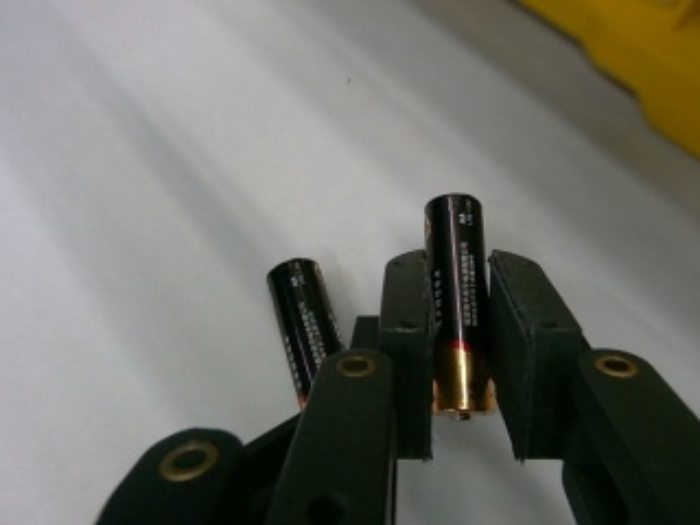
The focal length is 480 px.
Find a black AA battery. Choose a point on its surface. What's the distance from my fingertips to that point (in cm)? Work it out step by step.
Where the fingertips would meet: pixel (456, 290), depth ≈ 11.2 cm
Black AA battery: pixel (305, 316), depth ≈ 11.5 cm
Ahead = object depth − fingertip depth = 11.5 − 11.2 = 0.3 cm
Right of the fingertips ≈ -3.6 cm
Down from the fingertips ≈ 0.7 cm
Total distance = √(ahead² + right² + down²) = √(0.3² + (-3.6)² + 0.7²) = 3.7 cm
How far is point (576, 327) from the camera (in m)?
0.076
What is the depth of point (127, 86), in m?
0.165
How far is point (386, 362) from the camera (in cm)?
7.3
